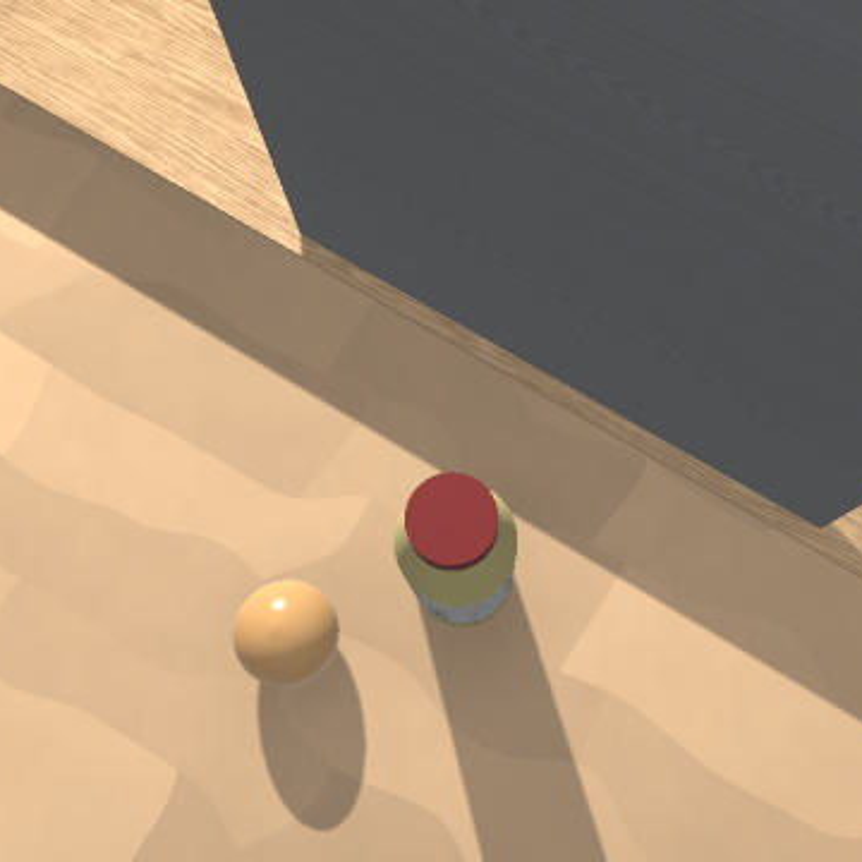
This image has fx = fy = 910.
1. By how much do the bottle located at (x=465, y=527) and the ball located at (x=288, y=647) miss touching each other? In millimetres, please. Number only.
33
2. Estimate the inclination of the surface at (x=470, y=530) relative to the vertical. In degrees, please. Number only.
90
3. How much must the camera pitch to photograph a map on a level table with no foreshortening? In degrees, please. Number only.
18
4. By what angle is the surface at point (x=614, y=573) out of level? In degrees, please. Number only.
0
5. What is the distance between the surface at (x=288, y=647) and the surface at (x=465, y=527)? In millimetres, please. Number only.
113
